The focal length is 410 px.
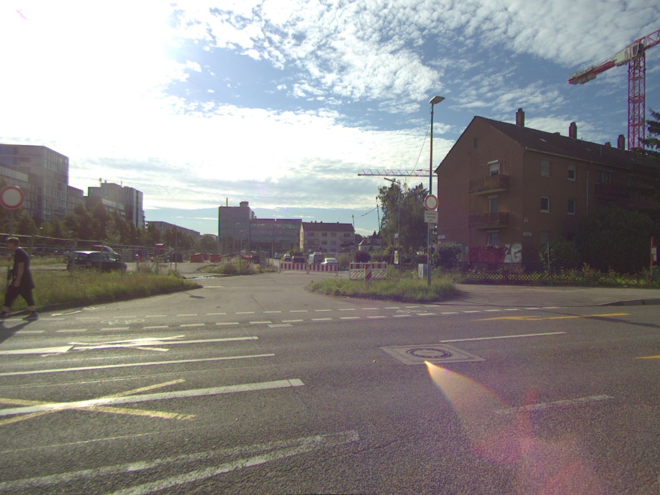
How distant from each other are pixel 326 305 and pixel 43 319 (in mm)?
6904

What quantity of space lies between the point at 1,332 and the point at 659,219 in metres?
40.8

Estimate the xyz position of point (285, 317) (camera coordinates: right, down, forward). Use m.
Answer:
(-1.06, 1.60, 9.65)

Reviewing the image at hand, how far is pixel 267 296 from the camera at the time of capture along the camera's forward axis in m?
14.9

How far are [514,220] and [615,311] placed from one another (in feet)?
71.8

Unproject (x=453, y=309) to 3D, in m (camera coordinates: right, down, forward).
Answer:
(3.38, 1.64, 11.16)

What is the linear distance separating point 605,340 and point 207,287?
51.6ft

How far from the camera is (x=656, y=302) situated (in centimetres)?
1287

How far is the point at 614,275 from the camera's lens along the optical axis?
78.2 feet

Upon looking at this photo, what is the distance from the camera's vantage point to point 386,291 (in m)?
14.6

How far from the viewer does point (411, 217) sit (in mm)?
56621

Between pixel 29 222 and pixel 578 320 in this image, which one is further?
pixel 29 222

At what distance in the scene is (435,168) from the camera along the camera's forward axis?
39283 millimetres

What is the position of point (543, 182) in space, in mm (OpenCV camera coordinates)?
(16996, -5000, 32448)

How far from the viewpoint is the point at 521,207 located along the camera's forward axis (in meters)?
31.2

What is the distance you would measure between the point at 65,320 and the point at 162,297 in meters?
5.29

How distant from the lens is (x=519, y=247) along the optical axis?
31153mm

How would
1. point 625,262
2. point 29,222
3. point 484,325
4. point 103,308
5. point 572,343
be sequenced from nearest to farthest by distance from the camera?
point 572,343 < point 484,325 < point 103,308 < point 625,262 < point 29,222

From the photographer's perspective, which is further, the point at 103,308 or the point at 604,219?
the point at 604,219

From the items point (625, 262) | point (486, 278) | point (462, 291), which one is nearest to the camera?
point (462, 291)

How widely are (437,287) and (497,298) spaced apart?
206cm

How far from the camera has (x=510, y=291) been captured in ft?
50.5

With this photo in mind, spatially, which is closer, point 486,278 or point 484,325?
point 484,325
